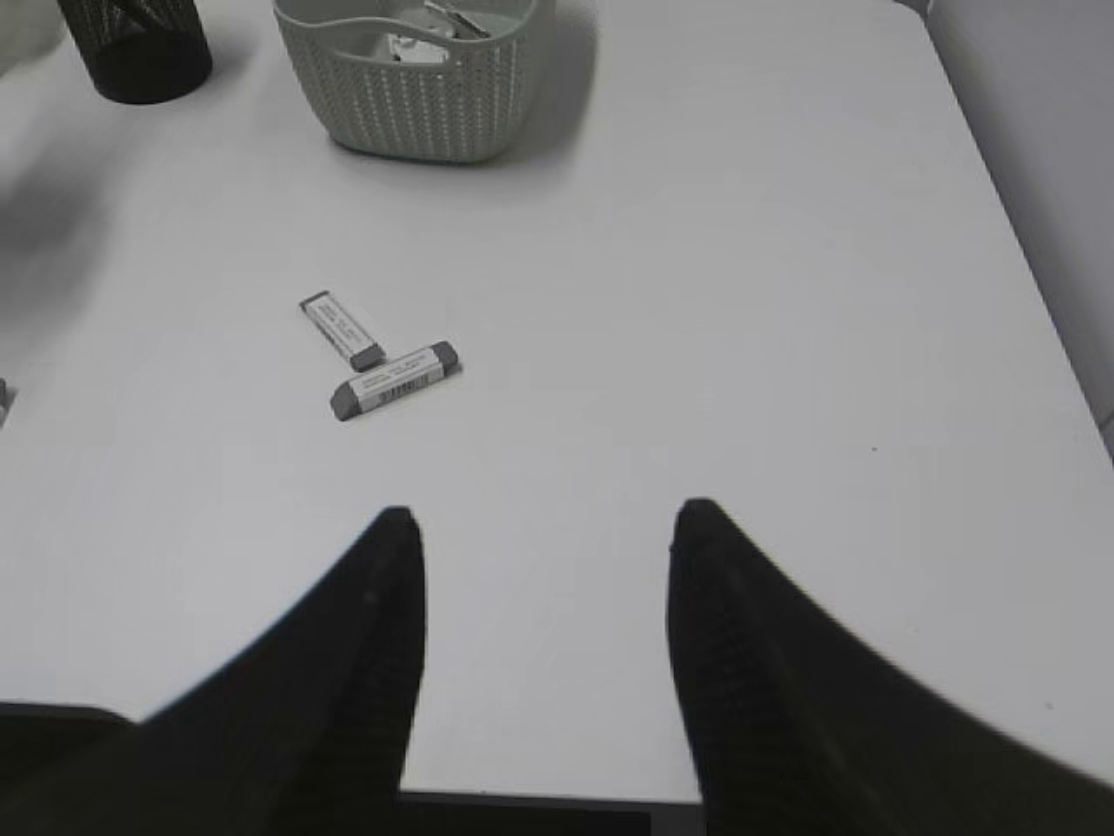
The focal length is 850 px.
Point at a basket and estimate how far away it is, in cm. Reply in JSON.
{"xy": [418, 98], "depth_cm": 48.2}
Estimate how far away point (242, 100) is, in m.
0.564
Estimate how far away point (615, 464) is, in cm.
39.8
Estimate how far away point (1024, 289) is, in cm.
47.6
